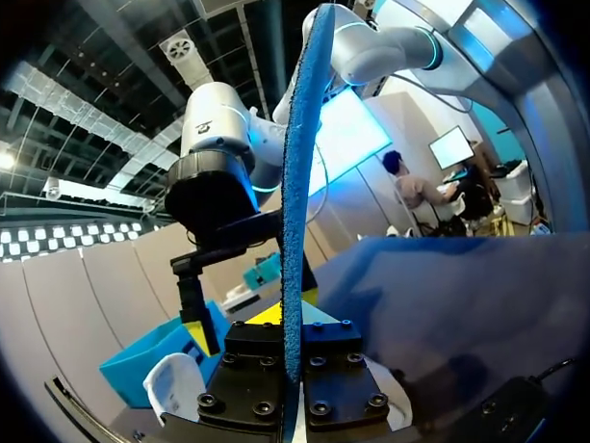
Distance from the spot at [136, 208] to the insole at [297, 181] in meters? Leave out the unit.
8.7
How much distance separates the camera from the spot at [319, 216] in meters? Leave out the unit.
2.2
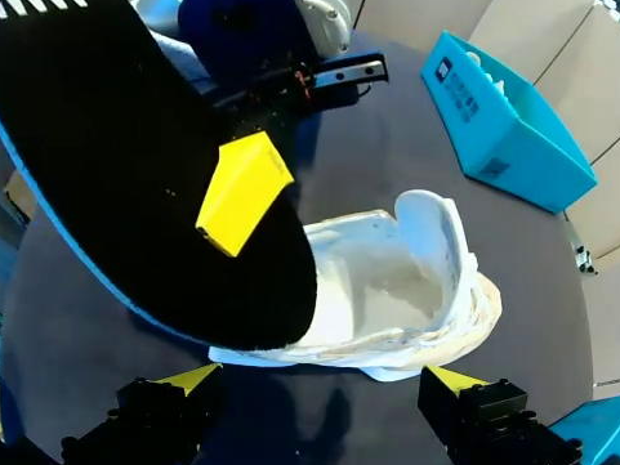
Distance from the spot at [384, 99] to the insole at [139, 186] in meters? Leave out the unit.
0.5
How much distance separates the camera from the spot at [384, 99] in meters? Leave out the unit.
0.4
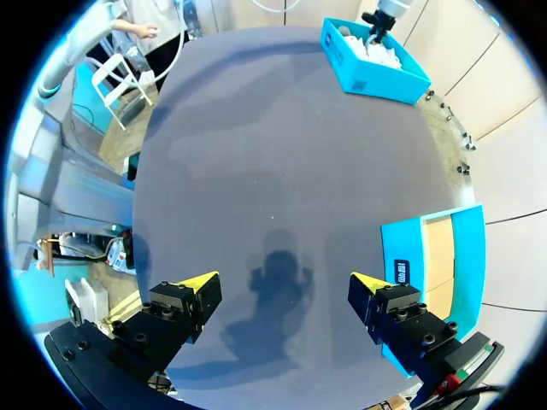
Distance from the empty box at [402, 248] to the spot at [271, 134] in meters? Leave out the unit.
0.4
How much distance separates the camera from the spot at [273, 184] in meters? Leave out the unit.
0.4
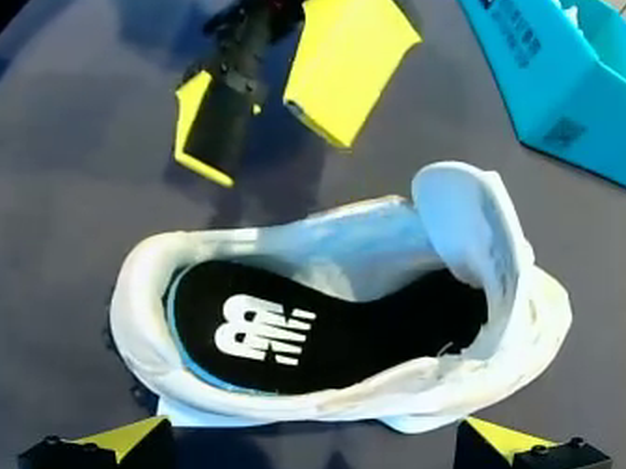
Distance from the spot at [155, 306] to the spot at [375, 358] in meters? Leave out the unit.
0.1
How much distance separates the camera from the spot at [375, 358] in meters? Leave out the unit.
0.2
